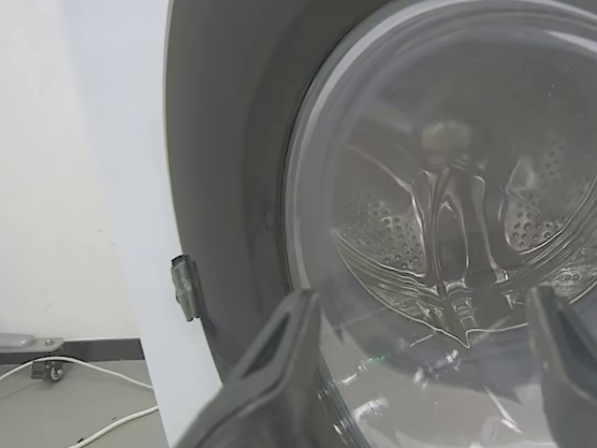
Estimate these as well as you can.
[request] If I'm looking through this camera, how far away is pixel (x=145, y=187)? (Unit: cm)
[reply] Roughly 41.7 cm.
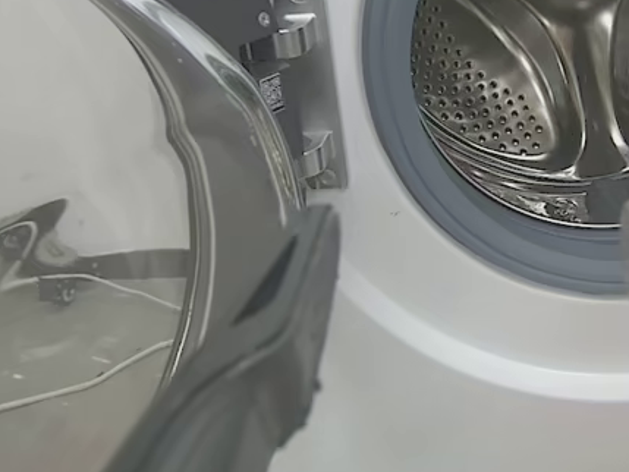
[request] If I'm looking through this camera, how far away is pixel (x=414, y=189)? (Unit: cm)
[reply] Roughly 48.2 cm.
